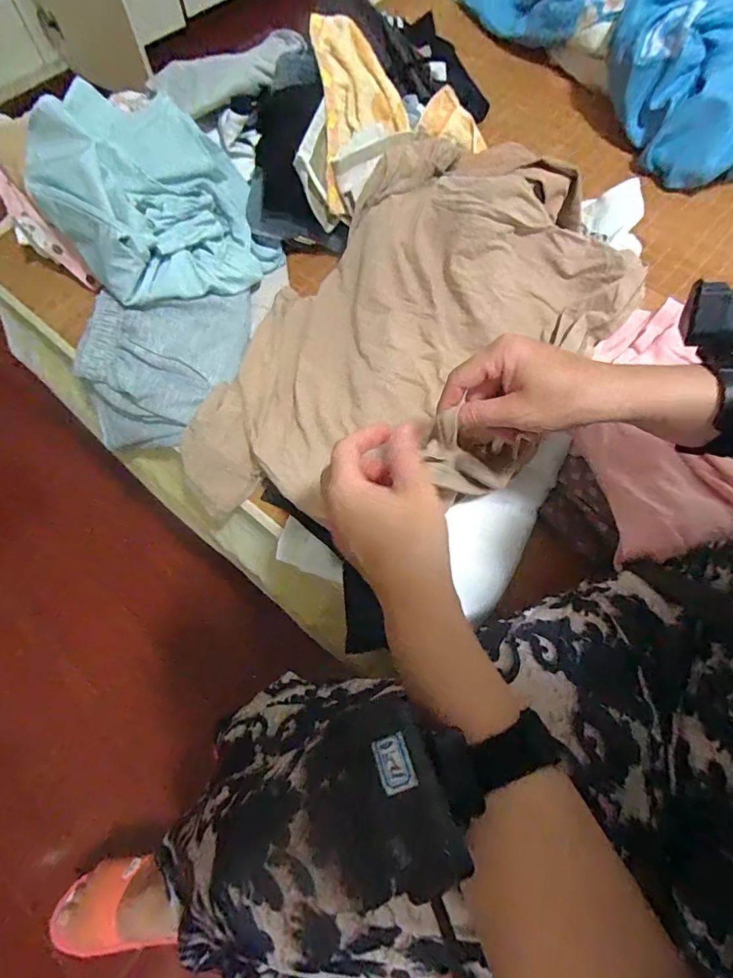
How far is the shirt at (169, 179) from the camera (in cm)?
60.1
